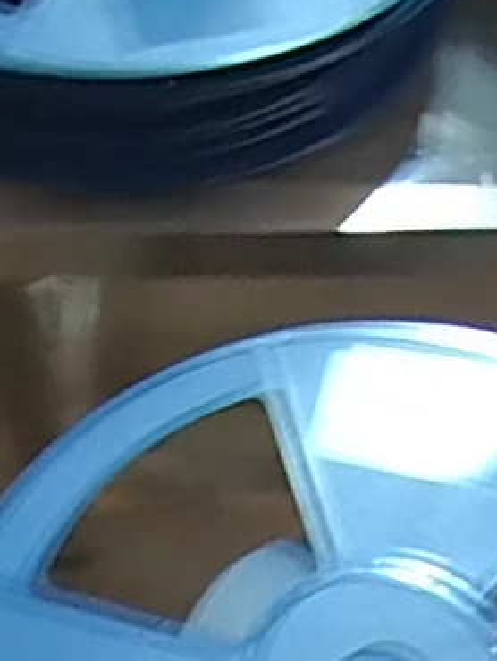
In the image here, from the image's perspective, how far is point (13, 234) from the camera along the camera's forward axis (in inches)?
19.59

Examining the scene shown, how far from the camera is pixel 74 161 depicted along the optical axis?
18.84 inches

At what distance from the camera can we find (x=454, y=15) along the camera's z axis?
22.84 inches

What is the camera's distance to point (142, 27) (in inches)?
17.98

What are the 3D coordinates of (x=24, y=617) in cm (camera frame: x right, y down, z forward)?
(-8.3, 10.6, 39.7)

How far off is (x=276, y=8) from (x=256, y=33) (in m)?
0.016

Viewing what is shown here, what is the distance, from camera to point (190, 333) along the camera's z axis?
0.843 metres

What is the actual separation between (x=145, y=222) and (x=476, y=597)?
0.216 meters

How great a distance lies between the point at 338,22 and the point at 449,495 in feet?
0.652

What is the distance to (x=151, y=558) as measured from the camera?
855mm

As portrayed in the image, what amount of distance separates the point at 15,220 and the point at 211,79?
11.3cm

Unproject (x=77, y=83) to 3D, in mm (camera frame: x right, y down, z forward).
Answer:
(-70, -101, 444)

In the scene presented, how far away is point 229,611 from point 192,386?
99 mm

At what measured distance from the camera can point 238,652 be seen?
1.259ft

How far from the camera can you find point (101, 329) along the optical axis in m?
0.818

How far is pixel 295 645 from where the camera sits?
388mm

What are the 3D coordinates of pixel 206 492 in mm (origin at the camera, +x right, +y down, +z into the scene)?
(-30, 113, 757)

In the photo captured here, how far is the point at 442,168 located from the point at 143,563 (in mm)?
460
